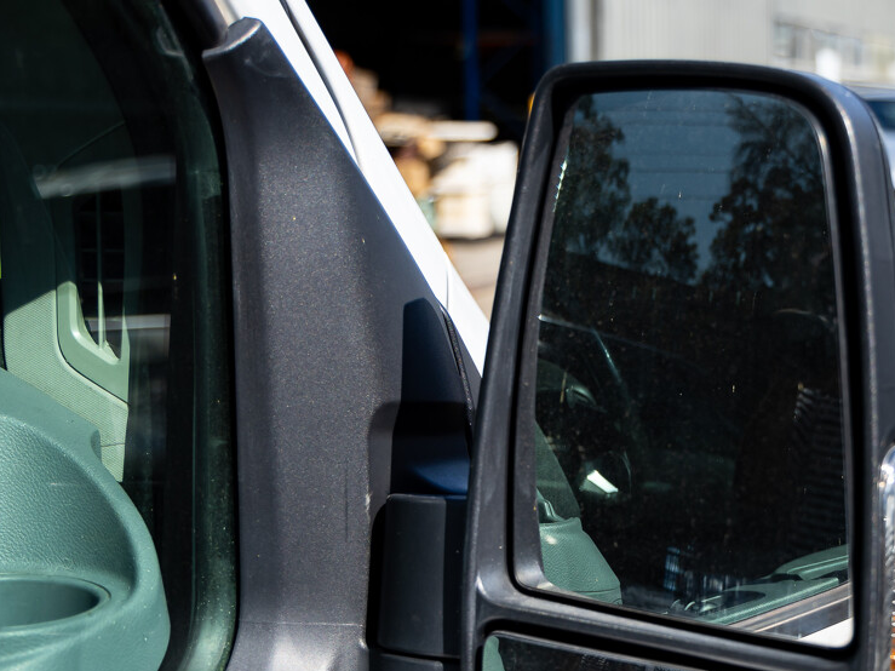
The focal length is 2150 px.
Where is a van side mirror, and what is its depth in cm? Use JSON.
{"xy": [695, 489], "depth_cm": 94.7}
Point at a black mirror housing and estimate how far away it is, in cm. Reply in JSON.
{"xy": [659, 632], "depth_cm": 90.0}
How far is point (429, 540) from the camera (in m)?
0.948
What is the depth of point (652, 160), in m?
0.979
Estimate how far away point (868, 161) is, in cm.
90.5
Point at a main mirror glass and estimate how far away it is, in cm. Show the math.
Location: (694, 370)
Edges: (676, 95), (709, 620)
Size in the image = sqrt((709 - 676)^2 + (620 - 95)^2) = 526 px
Actual size: about 23.4 cm
Distance = focal length * actual size / size in the image = 2150 * 23.4 / 526 = 95.6 cm
